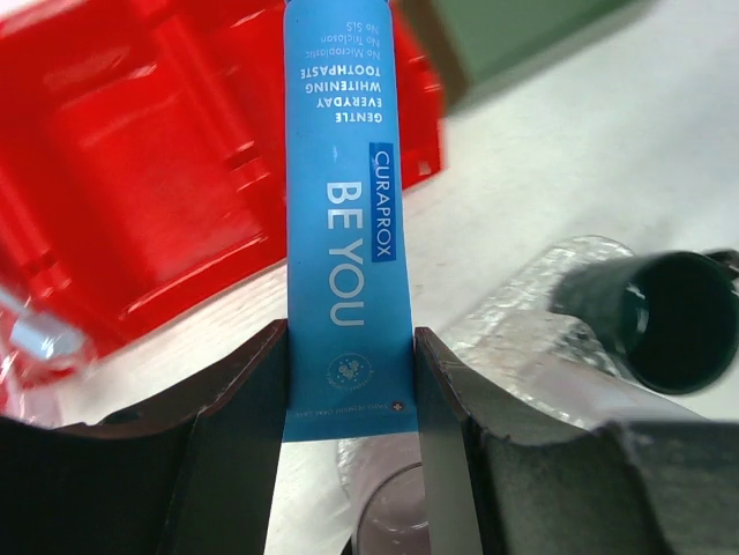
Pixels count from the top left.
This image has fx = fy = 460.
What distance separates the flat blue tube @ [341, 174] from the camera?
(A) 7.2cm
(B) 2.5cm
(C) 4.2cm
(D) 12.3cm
D
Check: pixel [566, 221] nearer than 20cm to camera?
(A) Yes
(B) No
B
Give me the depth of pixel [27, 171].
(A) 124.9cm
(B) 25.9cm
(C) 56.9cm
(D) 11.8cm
B
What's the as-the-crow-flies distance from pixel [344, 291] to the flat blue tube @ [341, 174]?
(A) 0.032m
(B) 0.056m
A
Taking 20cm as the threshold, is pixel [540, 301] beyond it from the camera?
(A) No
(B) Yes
B
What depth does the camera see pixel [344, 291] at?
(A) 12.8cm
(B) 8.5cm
A
